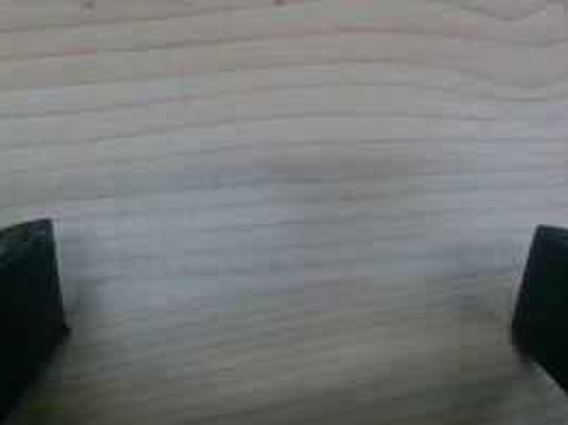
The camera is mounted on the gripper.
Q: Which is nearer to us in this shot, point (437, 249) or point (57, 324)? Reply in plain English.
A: Depth-wise, of point (437, 249) and point (57, 324), the nearer is point (57, 324).
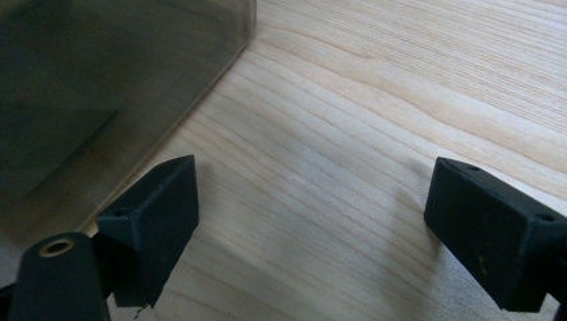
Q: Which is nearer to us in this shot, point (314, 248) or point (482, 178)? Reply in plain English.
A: Depth-wise, of point (314, 248) and point (482, 178), the nearer is point (482, 178).
